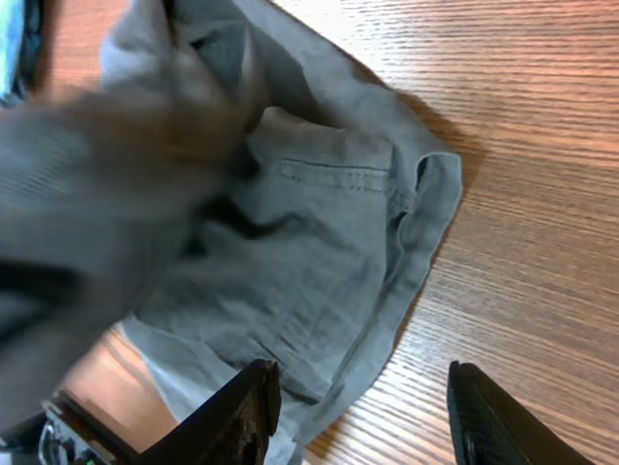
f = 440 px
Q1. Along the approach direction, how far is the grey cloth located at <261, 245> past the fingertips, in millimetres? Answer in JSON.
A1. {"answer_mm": 177}

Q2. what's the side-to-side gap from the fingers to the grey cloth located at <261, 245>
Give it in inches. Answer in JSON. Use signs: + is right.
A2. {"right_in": -2.6}

